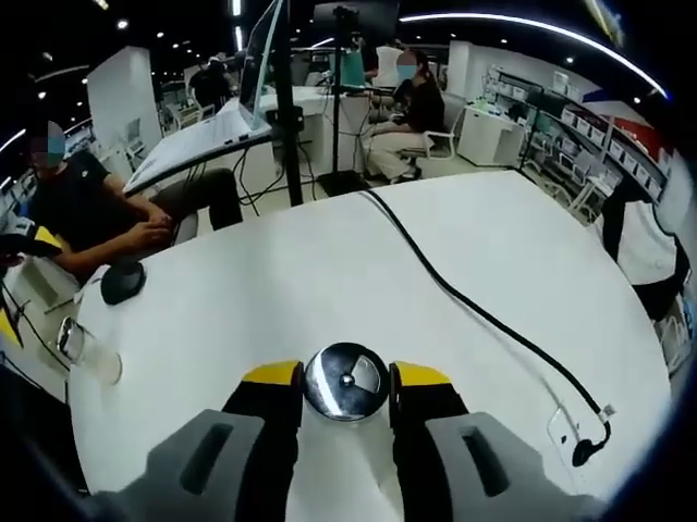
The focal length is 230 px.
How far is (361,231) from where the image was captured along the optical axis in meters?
0.32

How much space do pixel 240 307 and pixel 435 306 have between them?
21.2 cm

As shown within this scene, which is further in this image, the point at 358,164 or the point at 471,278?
the point at 358,164

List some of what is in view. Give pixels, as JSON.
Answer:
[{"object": "clear glass seasoning bottle", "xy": [345, 381]}, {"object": "black cable", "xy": [494, 321]}]

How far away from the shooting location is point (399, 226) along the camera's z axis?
315 millimetres

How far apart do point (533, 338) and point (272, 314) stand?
12.01 inches

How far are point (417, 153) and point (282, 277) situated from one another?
1.67 meters

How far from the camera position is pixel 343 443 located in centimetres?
14.1

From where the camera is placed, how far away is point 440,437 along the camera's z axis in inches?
1.90

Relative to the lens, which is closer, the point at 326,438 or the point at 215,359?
the point at 326,438

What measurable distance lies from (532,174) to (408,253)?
13.034 feet

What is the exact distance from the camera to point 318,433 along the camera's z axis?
0.479 ft

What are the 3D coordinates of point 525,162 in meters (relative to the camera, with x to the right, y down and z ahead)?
(2.828, -1.546, 2.529)

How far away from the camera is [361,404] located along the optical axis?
3.62 inches

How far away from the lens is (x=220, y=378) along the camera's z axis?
0.17 m

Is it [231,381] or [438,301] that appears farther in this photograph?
[438,301]

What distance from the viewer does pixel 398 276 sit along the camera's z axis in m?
0.26

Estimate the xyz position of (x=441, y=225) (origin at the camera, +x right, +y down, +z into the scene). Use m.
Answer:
(0.149, -0.055, 0.332)
